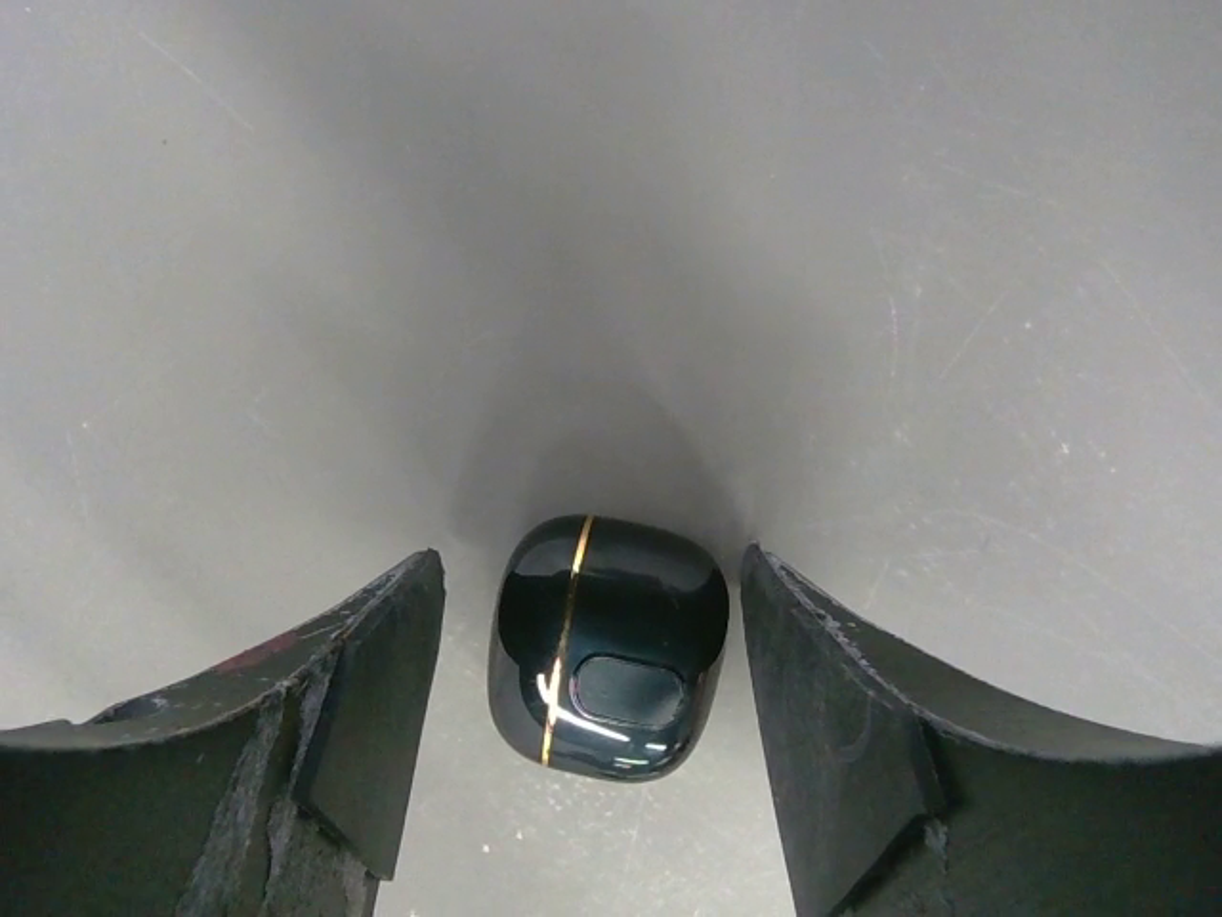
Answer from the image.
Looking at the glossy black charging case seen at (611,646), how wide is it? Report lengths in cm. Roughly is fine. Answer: 4 cm
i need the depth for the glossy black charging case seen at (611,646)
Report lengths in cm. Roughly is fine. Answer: 13 cm
